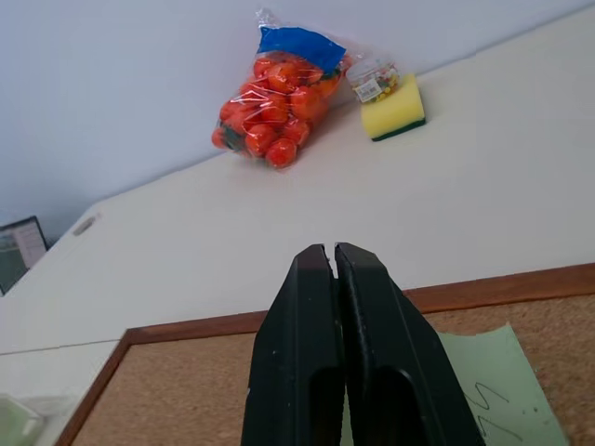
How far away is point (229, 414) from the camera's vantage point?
0.223m

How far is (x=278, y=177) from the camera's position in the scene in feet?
1.539

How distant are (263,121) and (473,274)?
33.7 centimetres

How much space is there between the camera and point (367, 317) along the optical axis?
6.7 centimetres

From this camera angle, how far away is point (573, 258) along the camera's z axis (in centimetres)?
19.9

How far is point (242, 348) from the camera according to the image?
0.855 feet

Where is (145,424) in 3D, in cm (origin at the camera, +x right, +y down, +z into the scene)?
(-10.2, 13.9, 25.1)

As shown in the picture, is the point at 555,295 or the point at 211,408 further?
the point at 211,408

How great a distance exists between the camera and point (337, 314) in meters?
0.069

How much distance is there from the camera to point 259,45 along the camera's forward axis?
509 mm

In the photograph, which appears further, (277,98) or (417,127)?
(277,98)

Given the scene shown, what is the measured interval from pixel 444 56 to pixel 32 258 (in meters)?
0.977

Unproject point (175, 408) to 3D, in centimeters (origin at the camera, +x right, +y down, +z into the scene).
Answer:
(-8.0, 12.7, 24.8)

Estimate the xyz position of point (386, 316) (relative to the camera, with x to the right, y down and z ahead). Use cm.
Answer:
(1.7, 1.7, 6.7)

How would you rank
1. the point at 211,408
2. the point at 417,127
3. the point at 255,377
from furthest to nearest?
the point at 417,127 → the point at 211,408 → the point at 255,377

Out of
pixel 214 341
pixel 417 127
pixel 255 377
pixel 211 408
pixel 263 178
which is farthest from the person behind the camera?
pixel 263 178

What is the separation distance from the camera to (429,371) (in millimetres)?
60

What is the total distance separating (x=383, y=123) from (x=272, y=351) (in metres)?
0.377

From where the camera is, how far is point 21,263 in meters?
0.913

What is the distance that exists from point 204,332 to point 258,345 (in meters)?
0.243

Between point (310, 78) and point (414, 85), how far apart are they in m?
0.134

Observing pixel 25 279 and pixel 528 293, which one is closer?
pixel 528 293

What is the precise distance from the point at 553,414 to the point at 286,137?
1.307 feet
